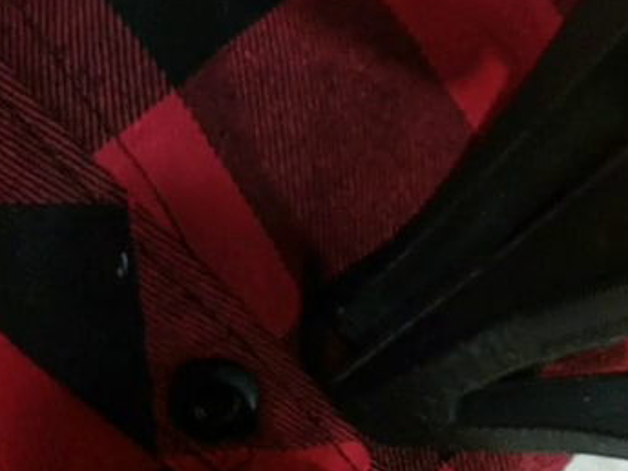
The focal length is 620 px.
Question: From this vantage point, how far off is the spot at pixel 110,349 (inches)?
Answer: 3.3

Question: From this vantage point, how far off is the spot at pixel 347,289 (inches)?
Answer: 3.6

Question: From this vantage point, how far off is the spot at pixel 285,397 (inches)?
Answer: 3.6

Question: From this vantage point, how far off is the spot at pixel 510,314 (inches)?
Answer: 2.6

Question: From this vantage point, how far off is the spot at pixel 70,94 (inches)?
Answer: 3.2

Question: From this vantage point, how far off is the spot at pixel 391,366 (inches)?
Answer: 3.2

